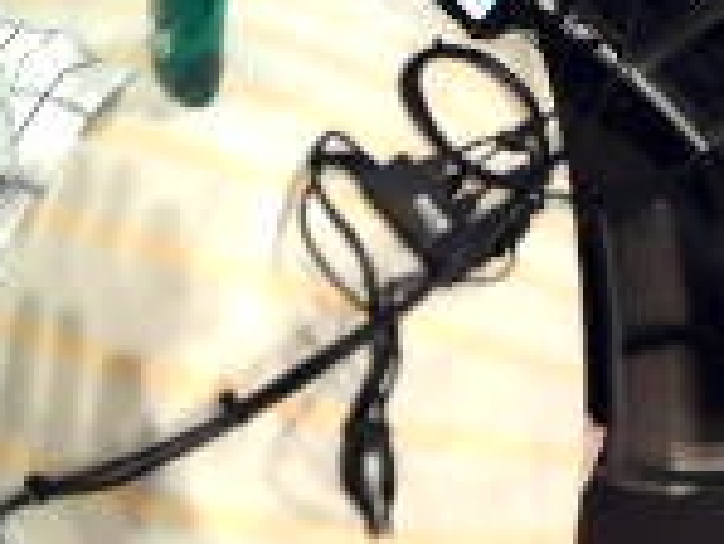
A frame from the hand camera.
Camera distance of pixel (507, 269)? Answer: It's 27.7 centimetres away.
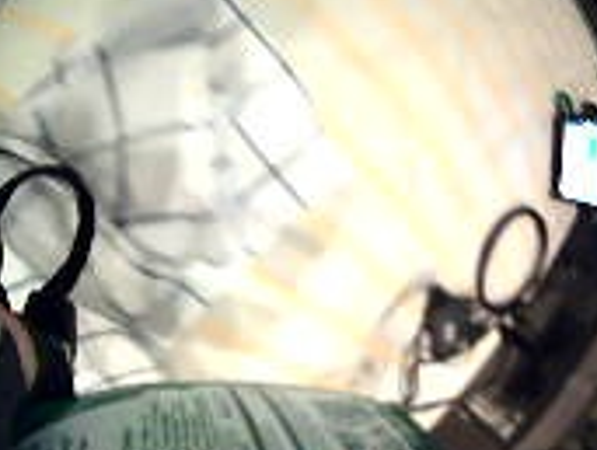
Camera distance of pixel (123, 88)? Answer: It's 16.6 centimetres away.
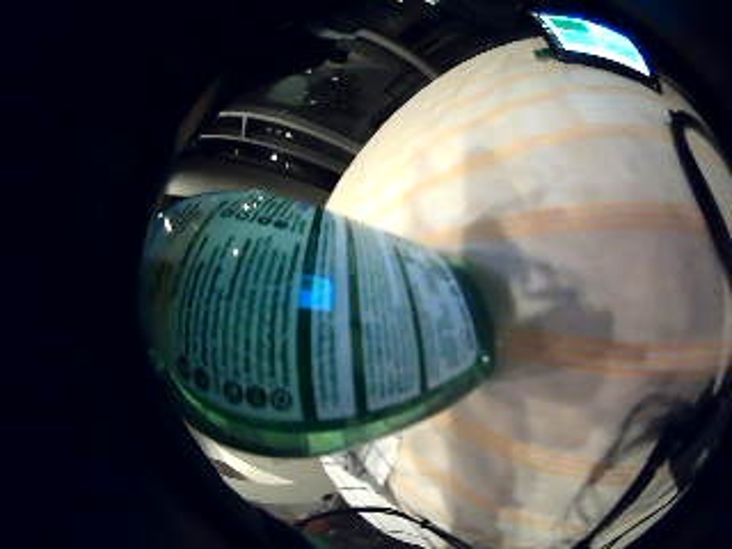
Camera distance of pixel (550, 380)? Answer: It's 7.5 centimetres away.
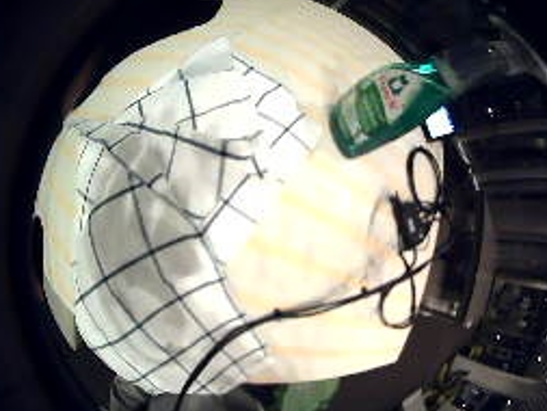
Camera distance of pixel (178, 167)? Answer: It's 17.9 centimetres away.
